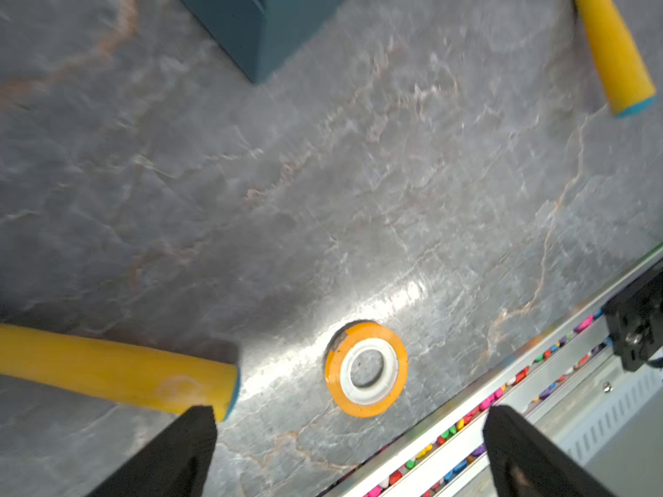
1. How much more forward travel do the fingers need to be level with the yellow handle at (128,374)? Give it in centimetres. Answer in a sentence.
To be level with the yellow handle at (128,374), the gripper must still advance 3.0 centimetres.
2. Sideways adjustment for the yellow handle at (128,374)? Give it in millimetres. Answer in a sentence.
The lateral shift required before the jaws line up with the yellow handle at (128,374) is 95 millimetres to the left.
